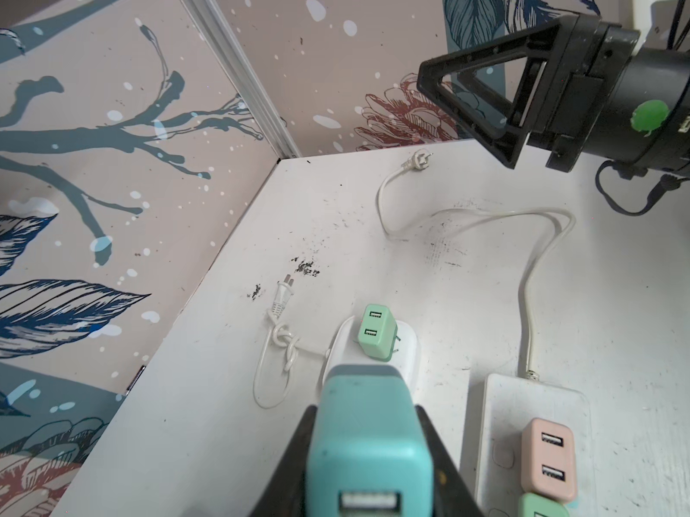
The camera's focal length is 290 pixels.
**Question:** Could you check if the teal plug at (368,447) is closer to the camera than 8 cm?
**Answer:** Yes

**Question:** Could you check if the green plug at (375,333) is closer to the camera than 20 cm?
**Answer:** No

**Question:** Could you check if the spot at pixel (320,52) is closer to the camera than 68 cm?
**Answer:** Yes

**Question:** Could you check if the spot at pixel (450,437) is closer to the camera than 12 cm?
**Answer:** No

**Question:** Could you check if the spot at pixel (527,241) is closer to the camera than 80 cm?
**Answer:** Yes

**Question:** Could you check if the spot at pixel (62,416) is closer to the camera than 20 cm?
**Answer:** No

